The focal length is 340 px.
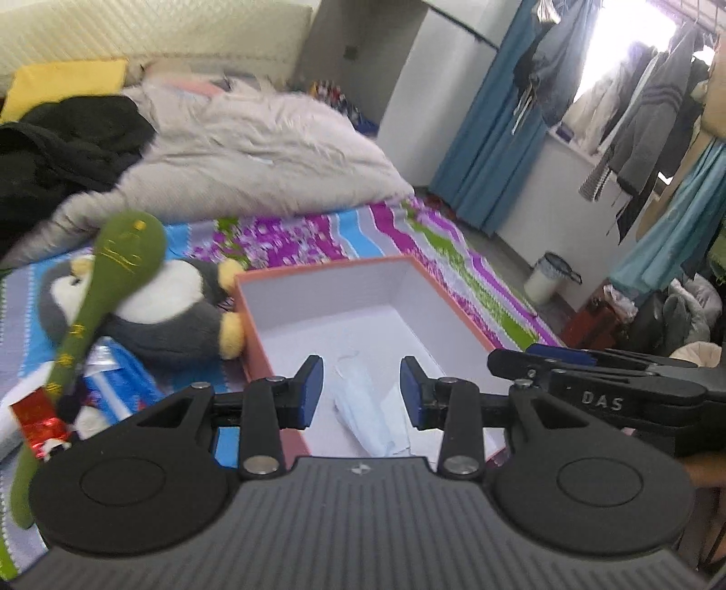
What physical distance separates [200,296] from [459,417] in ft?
1.303

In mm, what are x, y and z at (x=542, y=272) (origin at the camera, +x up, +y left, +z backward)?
(80, -1136, -1956)

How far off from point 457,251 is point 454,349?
41.9 centimetres

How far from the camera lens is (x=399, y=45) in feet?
5.153

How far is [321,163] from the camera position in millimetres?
877

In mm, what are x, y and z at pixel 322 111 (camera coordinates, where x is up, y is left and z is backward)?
(697, 163, -1230)

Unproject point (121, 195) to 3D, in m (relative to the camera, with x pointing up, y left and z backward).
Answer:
(0.159, 0.430, -0.476)

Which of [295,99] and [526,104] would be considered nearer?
[295,99]

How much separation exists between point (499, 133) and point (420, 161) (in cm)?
60.0

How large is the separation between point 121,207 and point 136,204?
31mm

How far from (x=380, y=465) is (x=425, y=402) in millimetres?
51

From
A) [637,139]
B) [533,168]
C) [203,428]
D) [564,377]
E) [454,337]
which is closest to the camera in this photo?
[203,428]

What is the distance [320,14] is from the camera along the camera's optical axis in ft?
4.874

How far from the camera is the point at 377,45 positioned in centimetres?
168.4

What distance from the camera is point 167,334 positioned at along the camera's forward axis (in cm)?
34.1

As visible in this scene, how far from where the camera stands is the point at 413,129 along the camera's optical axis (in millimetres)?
2001

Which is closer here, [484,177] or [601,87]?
[601,87]

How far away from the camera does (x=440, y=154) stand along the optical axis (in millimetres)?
2336

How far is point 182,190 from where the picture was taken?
1.818 ft

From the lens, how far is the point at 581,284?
6.389 feet

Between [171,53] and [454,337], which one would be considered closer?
[454,337]

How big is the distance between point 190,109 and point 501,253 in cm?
215.0

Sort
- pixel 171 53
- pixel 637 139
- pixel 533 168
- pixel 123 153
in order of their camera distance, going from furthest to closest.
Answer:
pixel 533 168
pixel 171 53
pixel 637 139
pixel 123 153
